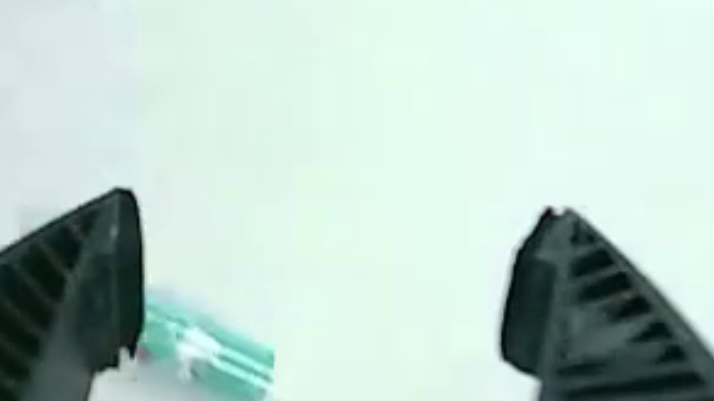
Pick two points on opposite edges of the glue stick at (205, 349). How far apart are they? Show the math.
Real size ≈ 2.0 cm
Edge pixels: (190, 382), (218, 322)
Apparent size = √((218 - 190)² + (382 - 322)²) = 66 px
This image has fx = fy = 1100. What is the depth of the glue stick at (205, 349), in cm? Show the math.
Depth = focal length × real size / apparent size = 1100 × 2.0 / 66 = 33.3 cm
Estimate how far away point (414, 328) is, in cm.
36.9
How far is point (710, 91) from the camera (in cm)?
47.1
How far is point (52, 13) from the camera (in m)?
0.356
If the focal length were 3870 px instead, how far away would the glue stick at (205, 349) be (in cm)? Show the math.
Depth = focal length × real size / apparent size = 3870 × 2.0 / 66 = 117.3 cm
